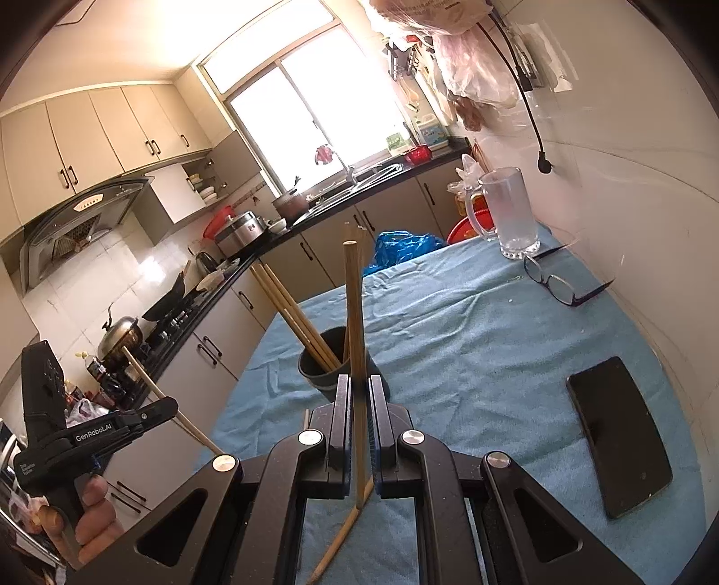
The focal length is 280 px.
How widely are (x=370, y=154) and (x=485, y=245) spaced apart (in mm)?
1635

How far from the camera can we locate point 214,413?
1.064m

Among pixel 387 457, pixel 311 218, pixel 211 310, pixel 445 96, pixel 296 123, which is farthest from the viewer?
pixel 296 123

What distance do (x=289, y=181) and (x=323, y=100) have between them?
722 millimetres

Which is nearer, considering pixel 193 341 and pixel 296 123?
pixel 193 341

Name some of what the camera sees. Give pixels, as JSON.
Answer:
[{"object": "glossy black slab phone", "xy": [620, 432]}]

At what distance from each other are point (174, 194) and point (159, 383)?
4.160ft

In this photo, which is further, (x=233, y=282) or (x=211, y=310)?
(x=233, y=282)

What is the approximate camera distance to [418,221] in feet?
4.688

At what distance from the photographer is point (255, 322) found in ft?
4.987

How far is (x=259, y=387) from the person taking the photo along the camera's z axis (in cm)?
51.3

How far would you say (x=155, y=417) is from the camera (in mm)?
184

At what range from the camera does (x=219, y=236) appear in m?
1.626

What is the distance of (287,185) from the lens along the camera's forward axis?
202.5 cm

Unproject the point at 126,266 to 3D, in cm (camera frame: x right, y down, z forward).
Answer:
(-142.5, -28.1, 127.4)

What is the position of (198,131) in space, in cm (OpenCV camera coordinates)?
(-126.1, -145.0, 161.7)

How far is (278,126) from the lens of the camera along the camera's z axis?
173.8 cm

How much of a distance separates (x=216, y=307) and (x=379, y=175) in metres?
1.226
